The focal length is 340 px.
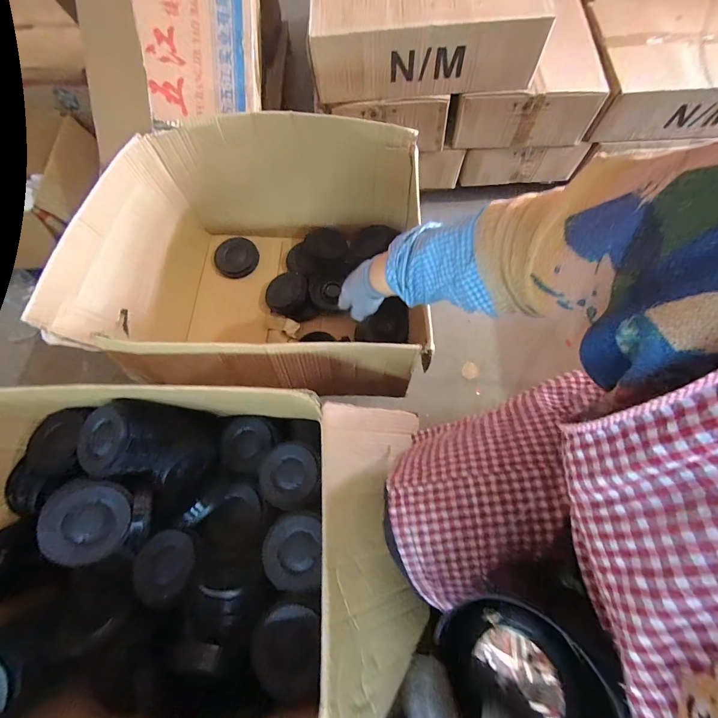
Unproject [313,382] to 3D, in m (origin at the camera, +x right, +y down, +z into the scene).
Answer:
(-0.090, 0.046, 0.675)

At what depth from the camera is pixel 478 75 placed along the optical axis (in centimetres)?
105.8

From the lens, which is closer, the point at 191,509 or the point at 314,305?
the point at 191,509

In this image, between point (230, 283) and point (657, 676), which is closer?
point (657, 676)

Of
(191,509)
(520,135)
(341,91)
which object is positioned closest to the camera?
(191,509)

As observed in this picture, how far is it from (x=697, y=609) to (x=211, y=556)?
60.9 cm

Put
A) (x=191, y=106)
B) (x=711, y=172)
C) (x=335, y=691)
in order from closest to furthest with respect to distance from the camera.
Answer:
(x=711, y=172)
(x=335, y=691)
(x=191, y=106)

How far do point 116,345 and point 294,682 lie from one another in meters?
0.593

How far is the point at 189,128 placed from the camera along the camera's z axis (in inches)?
27.53

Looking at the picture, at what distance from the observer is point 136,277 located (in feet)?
2.601

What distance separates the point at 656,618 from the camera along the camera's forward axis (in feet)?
0.610

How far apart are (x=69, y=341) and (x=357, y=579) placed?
666mm

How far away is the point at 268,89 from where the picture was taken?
66.81 inches

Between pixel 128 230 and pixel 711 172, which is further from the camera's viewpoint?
pixel 128 230

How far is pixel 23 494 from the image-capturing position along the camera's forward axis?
0.647 metres

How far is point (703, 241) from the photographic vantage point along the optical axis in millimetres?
170

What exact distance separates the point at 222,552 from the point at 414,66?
4.296ft

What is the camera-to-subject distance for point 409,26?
91.1 centimetres

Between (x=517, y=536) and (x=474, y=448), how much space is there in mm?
92

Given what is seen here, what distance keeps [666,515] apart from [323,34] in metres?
1.241

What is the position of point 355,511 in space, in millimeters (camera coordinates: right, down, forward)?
(-5, 222, 494)

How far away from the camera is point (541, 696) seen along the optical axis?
0.254m

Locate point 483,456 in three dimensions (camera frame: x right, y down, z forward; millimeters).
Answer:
(136, 106, 370)
